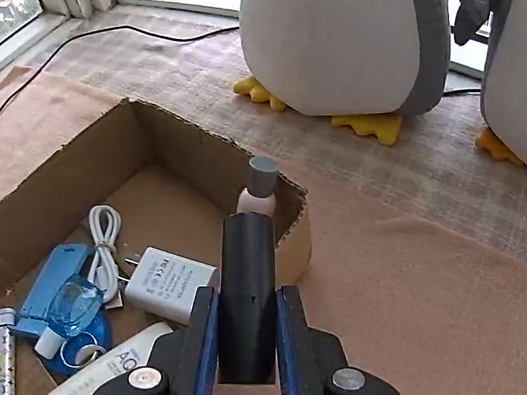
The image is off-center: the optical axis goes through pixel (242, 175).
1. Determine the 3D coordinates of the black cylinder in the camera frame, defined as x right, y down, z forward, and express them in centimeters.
(0.1, 3.0, 11.2)
